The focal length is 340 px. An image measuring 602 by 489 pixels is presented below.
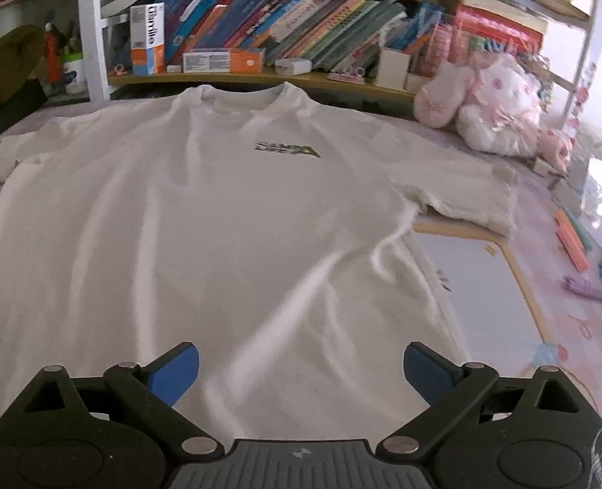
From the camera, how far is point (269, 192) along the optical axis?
12.86 inches

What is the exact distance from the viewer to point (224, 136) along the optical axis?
416 millimetres

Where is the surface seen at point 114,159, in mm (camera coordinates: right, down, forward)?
(-222, -105, 359)

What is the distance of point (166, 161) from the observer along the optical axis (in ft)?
1.182

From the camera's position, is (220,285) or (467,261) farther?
(467,261)

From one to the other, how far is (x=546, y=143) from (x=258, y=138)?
0.472 metres

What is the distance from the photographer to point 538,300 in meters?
0.258

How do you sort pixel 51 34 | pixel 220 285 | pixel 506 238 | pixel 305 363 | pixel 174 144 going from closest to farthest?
pixel 305 363 < pixel 220 285 < pixel 506 238 < pixel 174 144 < pixel 51 34

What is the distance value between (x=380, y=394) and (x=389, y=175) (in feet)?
0.821

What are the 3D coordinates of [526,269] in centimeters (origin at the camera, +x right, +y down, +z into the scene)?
(22.4, 2.2, 28.8)

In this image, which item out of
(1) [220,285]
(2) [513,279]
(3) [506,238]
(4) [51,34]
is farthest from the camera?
(4) [51,34]

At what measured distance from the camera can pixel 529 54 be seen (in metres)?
0.484

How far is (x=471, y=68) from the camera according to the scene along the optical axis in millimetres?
462

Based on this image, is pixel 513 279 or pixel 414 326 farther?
pixel 513 279

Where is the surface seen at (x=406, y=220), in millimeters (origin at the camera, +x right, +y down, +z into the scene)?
(94, -22, 297)

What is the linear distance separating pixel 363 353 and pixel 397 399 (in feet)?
0.119

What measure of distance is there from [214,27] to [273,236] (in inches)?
19.84

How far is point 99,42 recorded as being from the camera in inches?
18.88

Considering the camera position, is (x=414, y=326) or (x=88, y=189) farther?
(x=88, y=189)

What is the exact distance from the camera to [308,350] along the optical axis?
20.2cm

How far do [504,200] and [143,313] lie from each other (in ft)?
1.312

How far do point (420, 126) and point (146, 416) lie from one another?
1.884 feet

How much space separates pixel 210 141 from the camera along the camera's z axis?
1.319 ft
